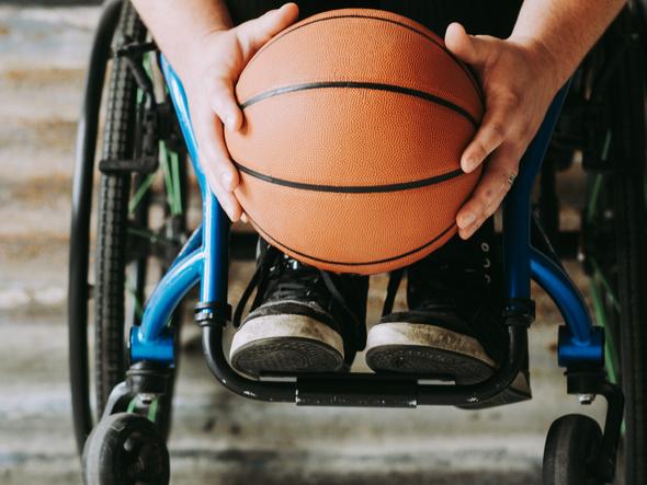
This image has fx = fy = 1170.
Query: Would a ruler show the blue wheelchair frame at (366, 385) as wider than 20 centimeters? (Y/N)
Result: Y
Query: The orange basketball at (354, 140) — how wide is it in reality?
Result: roughly 24.2 centimeters
